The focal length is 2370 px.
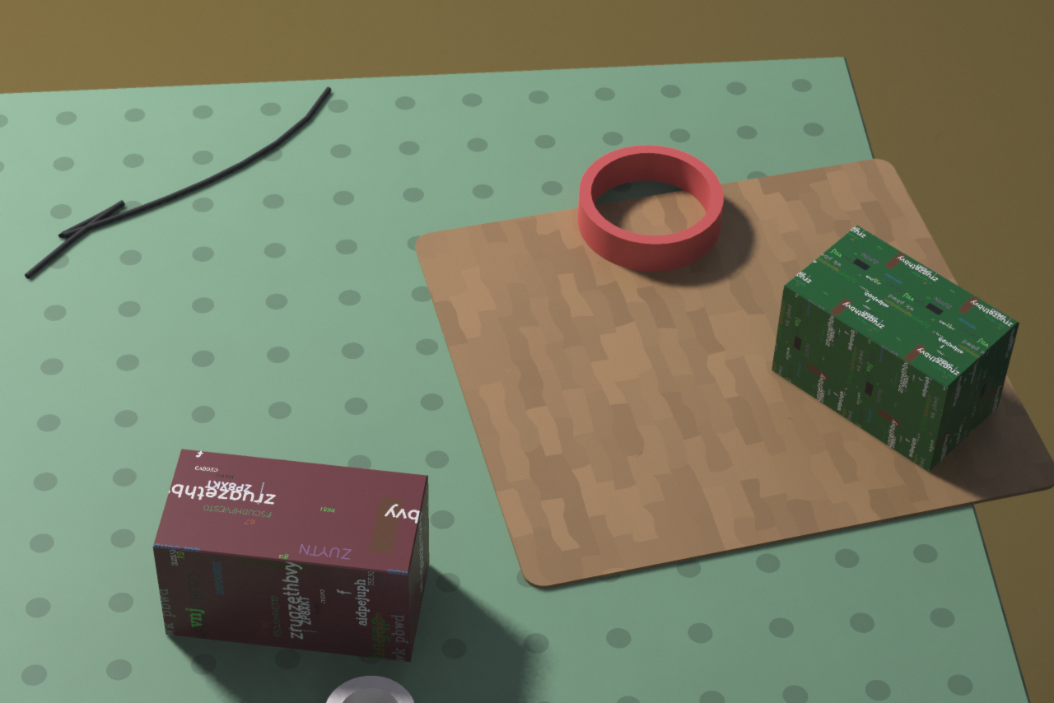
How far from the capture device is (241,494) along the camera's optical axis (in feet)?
4.10

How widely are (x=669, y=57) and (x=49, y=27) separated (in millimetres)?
705

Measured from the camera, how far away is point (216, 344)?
143.0 centimetres

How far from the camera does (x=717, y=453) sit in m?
1.38

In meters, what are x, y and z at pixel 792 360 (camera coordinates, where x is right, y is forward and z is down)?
(0.157, 1.401, 0.006)

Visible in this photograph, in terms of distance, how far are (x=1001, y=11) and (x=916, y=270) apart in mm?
1460

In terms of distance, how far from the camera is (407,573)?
1217 mm

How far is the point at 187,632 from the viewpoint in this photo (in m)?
1.28

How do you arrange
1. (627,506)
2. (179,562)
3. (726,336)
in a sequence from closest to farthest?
(179,562)
(627,506)
(726,336)

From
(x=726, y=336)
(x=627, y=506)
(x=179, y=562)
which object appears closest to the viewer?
(x=179, y=562)

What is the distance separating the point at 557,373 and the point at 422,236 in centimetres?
14.3

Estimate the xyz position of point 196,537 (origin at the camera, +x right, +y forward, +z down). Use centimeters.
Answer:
(-17.2, 123.0, 9.6)

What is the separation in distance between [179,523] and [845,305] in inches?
15.76

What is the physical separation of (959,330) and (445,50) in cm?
142.1

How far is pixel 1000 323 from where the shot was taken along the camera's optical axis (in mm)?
1350

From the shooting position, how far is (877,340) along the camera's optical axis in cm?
133.9

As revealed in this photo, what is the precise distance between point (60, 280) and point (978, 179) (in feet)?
4.43

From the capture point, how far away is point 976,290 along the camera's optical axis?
244.3 centimetres

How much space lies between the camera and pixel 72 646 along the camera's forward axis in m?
1.28

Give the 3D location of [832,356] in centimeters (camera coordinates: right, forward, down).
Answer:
(17.7, 137.2, 0.3)

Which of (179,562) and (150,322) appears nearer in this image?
(179,562)
